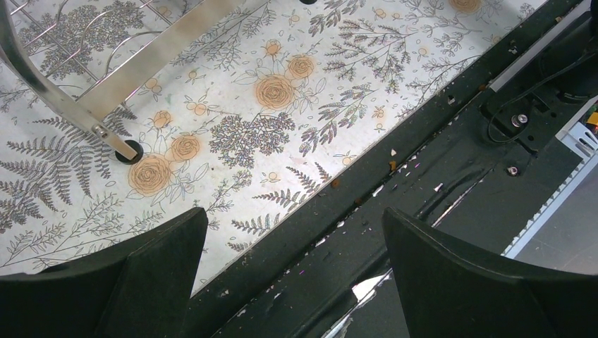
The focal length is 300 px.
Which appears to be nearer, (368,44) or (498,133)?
(498,133)

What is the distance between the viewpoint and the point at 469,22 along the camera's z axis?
35.2 centimetres

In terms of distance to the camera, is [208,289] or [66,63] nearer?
[208,289]

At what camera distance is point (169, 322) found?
0.105 meters

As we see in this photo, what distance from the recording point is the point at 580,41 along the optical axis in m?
0.279

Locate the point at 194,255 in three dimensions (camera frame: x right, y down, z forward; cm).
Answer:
(-4.5, 3.6, 13.0)

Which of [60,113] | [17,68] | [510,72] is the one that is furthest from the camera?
[510,72]

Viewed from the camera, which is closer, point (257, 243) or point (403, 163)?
point (257, 243)

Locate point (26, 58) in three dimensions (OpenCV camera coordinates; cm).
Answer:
(-14.5, -6.0, 15.8)

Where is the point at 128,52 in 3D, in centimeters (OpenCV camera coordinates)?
(-18.4, -12.8, 32.1)

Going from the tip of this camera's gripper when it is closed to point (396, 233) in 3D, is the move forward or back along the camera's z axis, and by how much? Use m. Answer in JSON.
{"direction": "back", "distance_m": 0.021}

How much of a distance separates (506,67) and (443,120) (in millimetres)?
113

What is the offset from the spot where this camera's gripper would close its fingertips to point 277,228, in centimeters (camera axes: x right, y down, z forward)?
(-1.9, 3.3, 13.0)

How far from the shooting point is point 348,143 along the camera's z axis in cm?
30.2

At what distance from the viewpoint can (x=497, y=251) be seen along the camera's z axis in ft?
0.899

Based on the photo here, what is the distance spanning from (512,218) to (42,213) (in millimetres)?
432

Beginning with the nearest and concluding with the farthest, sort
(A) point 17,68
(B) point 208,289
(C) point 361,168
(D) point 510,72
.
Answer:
(A) point 17,68
(B) point 208,289
(C) point 361,168
(D) point 510,72

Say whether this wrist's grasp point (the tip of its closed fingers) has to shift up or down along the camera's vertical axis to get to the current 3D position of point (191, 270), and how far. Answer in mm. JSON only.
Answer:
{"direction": "down", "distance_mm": 22}

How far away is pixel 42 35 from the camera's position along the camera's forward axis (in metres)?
0.322

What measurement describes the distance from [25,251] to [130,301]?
266 millimetres

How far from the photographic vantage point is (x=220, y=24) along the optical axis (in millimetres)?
336

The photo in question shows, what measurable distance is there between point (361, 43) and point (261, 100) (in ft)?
0.431

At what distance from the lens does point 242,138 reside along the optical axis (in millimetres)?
298

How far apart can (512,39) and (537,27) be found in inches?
1.60

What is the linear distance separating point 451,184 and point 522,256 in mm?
89

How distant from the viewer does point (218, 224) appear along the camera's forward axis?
27.4 centimetres

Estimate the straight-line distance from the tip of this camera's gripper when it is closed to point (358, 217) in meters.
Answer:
0.144
